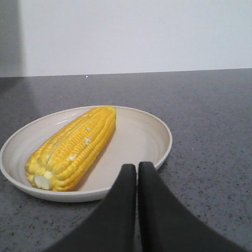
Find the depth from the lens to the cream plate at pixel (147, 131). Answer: Close to 34 centimeters.
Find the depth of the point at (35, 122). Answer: Close to 35 centimeters.
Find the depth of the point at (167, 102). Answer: Close to 45 centimeters.
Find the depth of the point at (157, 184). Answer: Close to 10 centimeters.
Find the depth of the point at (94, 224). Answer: Close to 7 centimeters.
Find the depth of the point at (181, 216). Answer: Close to 8 centimeters.
